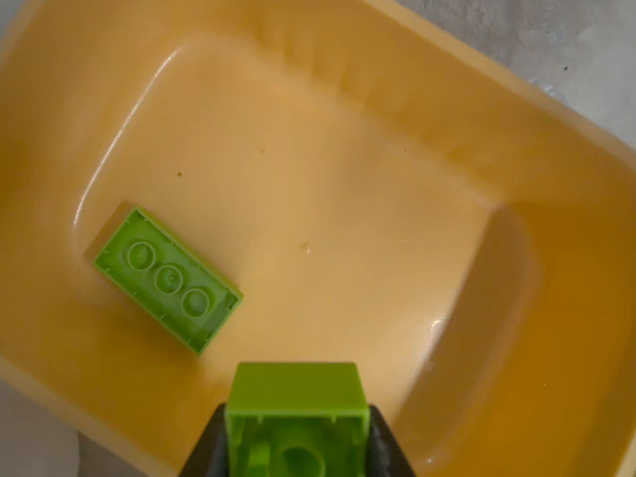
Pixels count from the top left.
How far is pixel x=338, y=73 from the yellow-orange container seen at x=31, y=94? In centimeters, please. That's roughly 12.4 cm.
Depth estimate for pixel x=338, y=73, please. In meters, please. Around 0.166 m.
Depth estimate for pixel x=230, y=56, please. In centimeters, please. I'd say 17.8 cm.
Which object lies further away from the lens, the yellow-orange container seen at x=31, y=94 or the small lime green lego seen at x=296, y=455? The yellow-orange container is more distant.
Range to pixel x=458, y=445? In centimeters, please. Estimated at 17.7 cm.
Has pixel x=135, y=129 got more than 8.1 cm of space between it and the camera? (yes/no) yes
